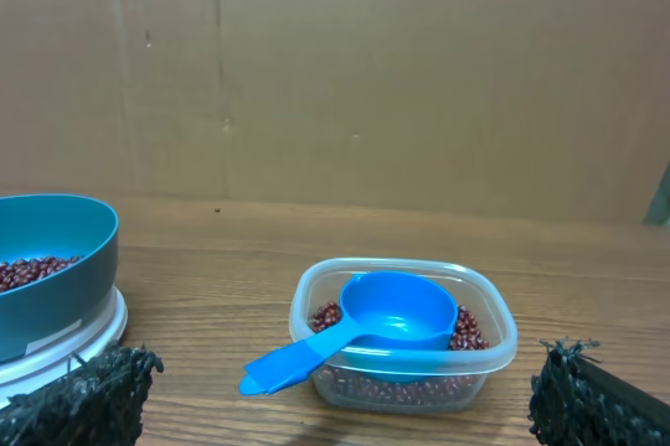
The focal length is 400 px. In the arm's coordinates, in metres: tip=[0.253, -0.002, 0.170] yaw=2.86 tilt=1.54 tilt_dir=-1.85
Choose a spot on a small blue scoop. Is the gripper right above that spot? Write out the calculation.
Small blue scoop: at (398, 310)
Where the gripper would land: below the picture
Gap right in the picture ~ 0.050 m
Gap up in the picture ~ 0.198 m
Picture right, in the arm's axes = (cos(yaw), sin(yaw)) = (cos(2.86), sin(2.86)) = (-0.961, 0.278)
Picture up, in the arm's axes = (-sin(yaw), cos(yaw)) = (-0.278, -0.961)
Move = gap right * picture right + gap up * picture up = 0.050 * (-0.961, 0.278) + 0.198 * (-0.278, -0.961) = (-0.103, -0.176) m
Goal = tip + move = (0.253, -0.002) + (-0.103, -0.176) = (0.150, -0.178) m
Distance to move = sqrt((-0.103)**2 + (-0.176)**2) = 0.204 m
Lined up (within 0.02 m)? 0.204 >= 0.02, so no
